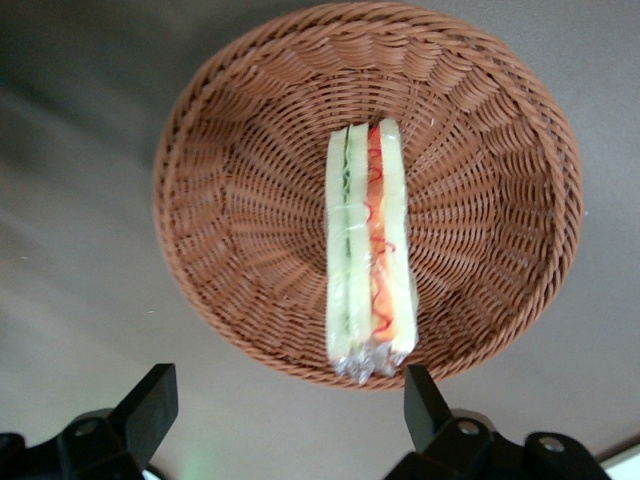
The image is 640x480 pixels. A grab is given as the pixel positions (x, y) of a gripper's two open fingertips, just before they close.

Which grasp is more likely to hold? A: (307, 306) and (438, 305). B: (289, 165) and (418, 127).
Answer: A

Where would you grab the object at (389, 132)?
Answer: [[298, 286], [443, 266]]

